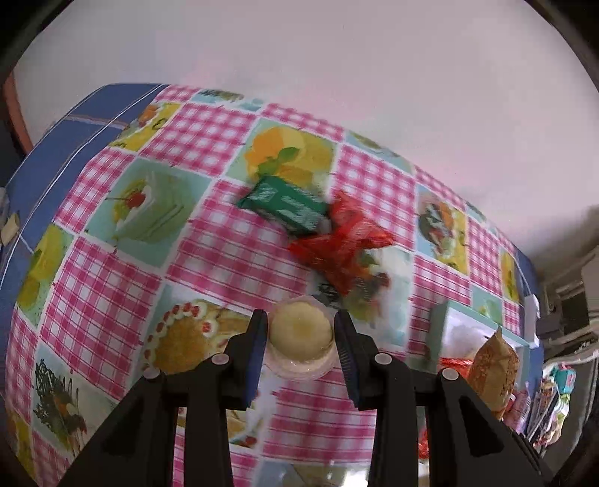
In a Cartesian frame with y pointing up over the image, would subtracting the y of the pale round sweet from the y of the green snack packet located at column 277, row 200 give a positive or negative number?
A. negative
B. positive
B

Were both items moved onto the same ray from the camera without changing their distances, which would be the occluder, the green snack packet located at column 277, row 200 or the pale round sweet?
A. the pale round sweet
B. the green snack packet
A

